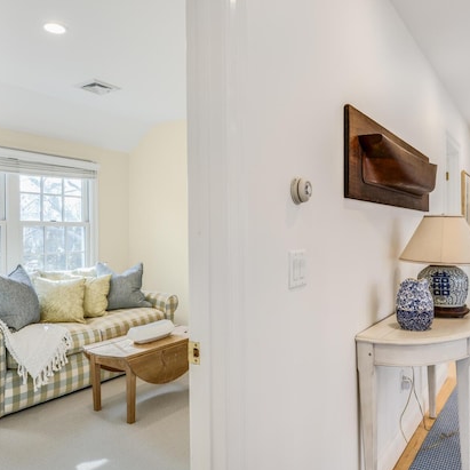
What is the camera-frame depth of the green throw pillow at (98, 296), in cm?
399.0
